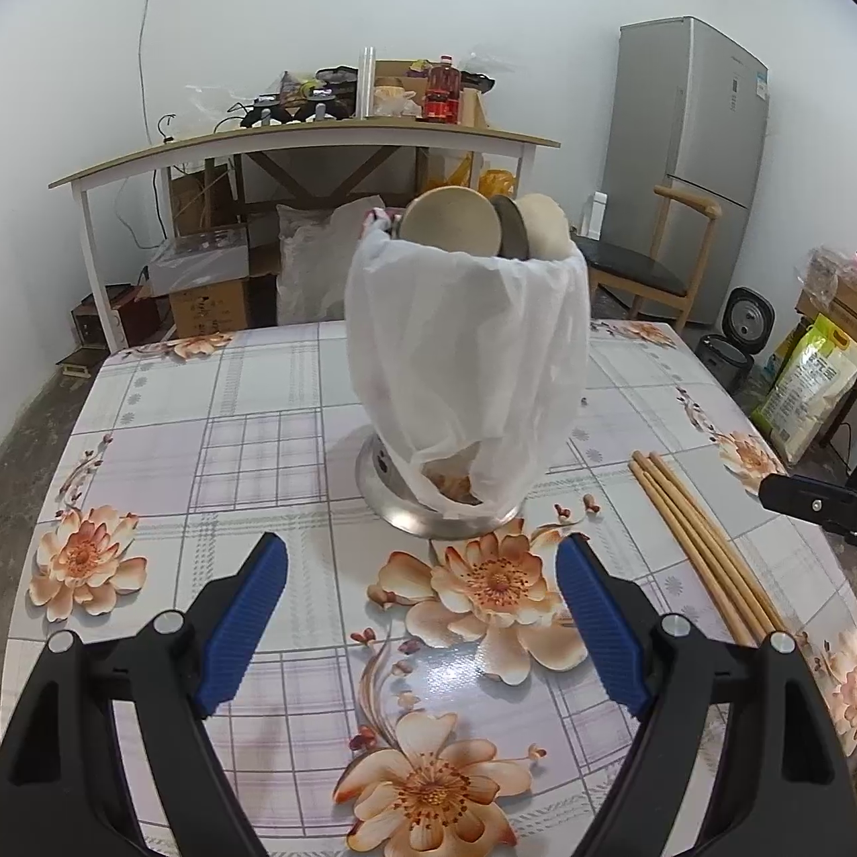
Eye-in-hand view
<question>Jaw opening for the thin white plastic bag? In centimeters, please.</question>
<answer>11.5 cm</answer>
